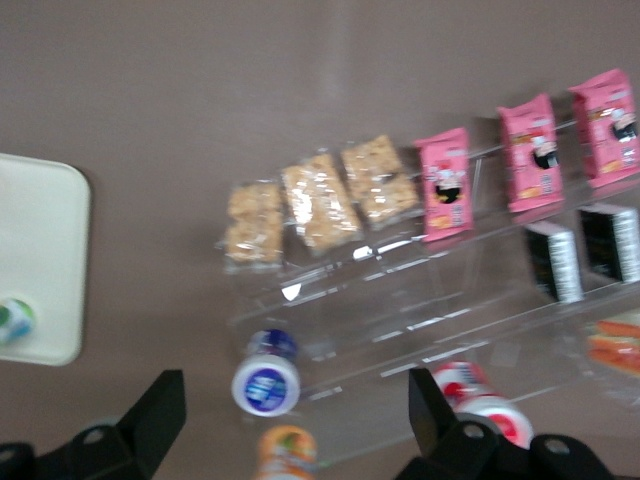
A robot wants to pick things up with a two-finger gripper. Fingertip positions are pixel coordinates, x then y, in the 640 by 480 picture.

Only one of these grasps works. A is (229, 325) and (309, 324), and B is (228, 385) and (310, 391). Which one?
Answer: B

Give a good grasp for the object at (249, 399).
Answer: [[228, 365], [311, 382]]

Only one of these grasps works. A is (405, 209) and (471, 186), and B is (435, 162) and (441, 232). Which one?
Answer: A

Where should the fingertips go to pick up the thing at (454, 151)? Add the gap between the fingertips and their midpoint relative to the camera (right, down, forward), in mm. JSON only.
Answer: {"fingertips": [[404, 192], [472, 186]], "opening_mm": 83, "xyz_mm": [137, -61, 461]}

